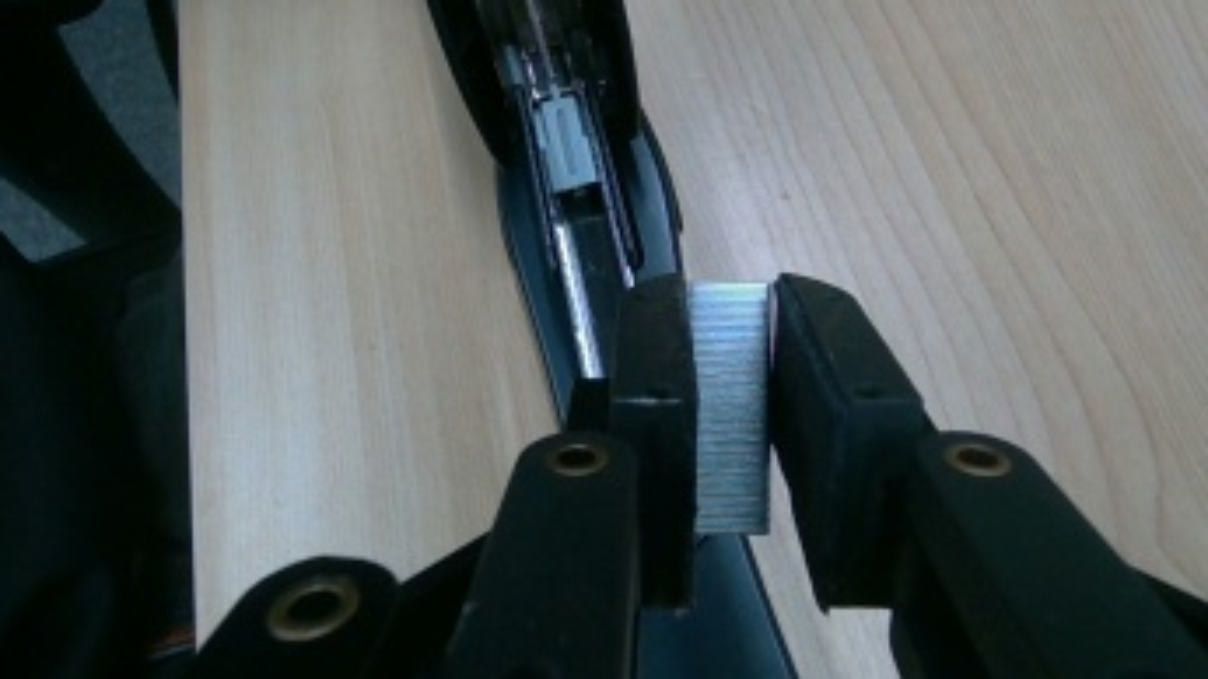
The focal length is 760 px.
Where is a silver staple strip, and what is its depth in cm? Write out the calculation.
Position in the image: (730, 306)
Edge pixels: (730, 285), (730, 530)
Apparent size = 530 − 285 = 245 px
Real size ≈ 3.3 cm
Distance = focal length × real size ÷ apparent size = 760 × 3.3 ÷ 245 = 10.2 cm
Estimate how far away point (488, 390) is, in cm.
22.3
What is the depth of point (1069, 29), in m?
0.255
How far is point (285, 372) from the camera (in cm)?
23.0
